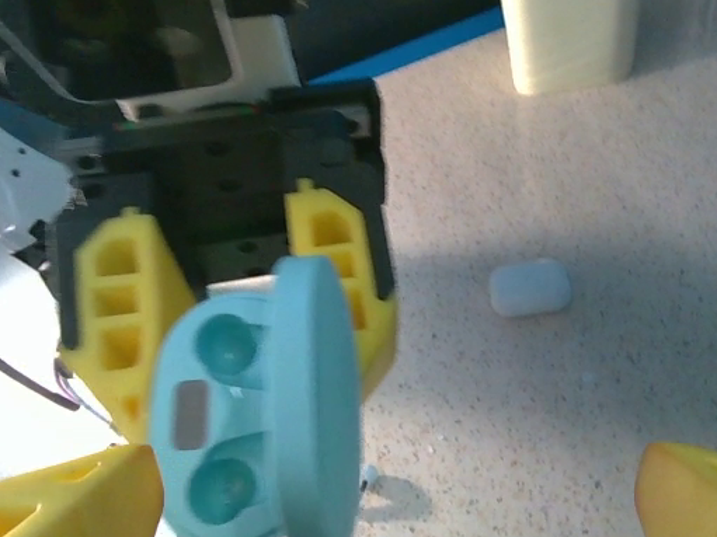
Roughly how far is the surface at 177,86 from the surface at 672,63 in the actual scene? No need to be exact.
About 56 cm apart.
Tell me the distance from the viewpoint to the surface at 343,115. No need to be exact.
Estimated at 16 cm.
Estimate the depth separation of the surface at 192,17 relative to the surface at 62,506. No need to be exact.
The surface at 192,17 is farther by 4 cm.
I'm trying to tell which is farther from the camera, the surface at 177,86 or the surface at 439,422.
Probably the surface at 439,422.
I want to know how far the surface at 613,313 is from the camera. No need to be exact.
About 39 cm from the camera.
Is the surface at 672,63 more than 98 cm from where the picture was taken?
no
What is the true 3D distance from the surface at 192,17 to the surface at 62,506? No need to be exact.
Approximately 9 cm.
What's the length of the vector from the surface at 439,422 to the surface at 613,313? No need to be exact.
I'd say 15 cm.
